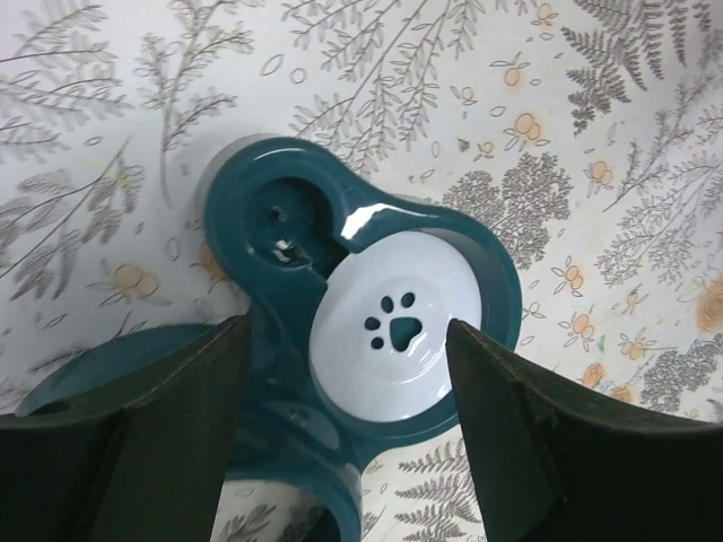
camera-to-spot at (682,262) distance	0.294 m
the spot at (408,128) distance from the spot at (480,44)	0.053 m
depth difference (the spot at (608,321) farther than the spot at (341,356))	0.084 m
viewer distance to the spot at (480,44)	0.207 m
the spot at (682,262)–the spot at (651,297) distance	0.032 m
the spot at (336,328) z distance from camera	0.196 m
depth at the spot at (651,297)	0.293 m
